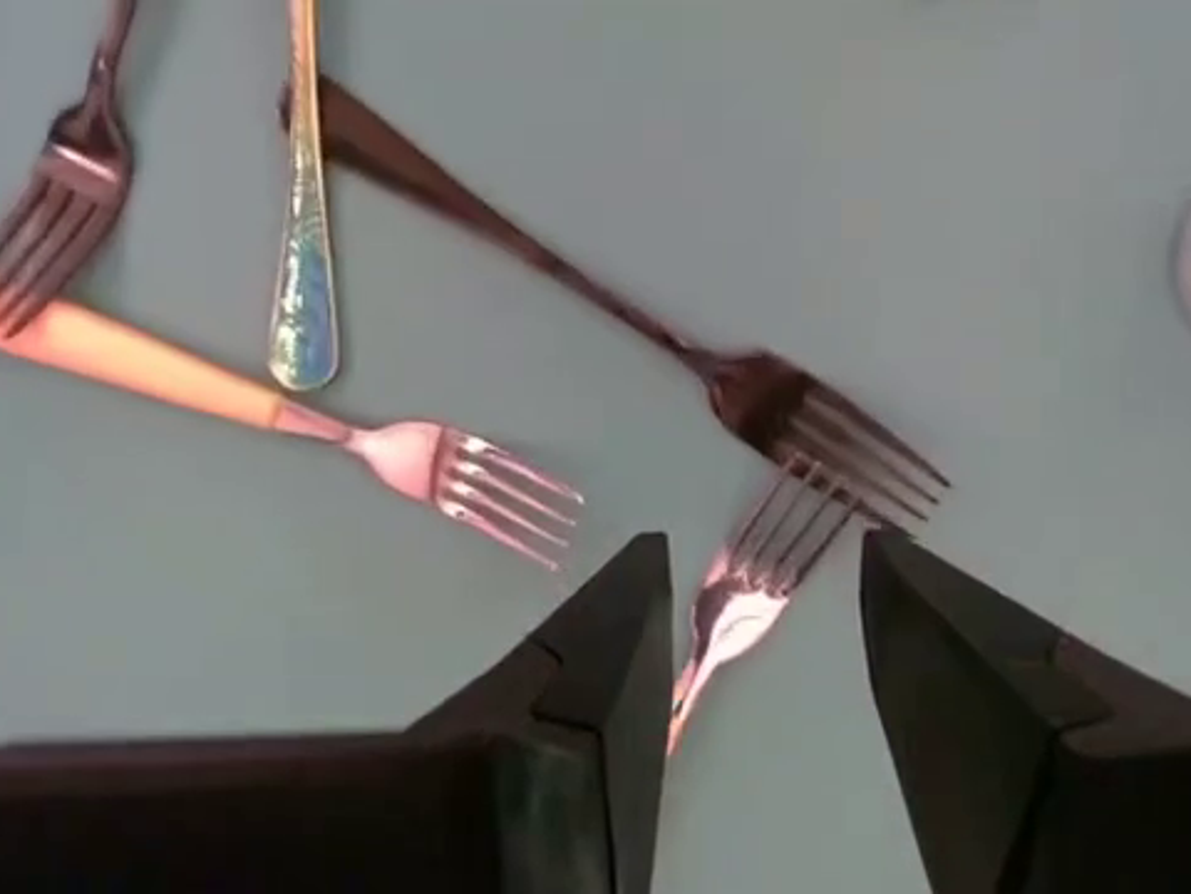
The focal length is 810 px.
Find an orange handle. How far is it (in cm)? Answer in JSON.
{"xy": [73, 338], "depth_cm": 22.3}
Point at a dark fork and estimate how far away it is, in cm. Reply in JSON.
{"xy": [45, 239], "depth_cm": 22.6}
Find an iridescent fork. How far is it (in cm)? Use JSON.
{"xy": [442, 468], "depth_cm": 23.0}
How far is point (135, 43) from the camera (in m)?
0.222
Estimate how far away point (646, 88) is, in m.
0.217
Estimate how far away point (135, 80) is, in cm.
22.3
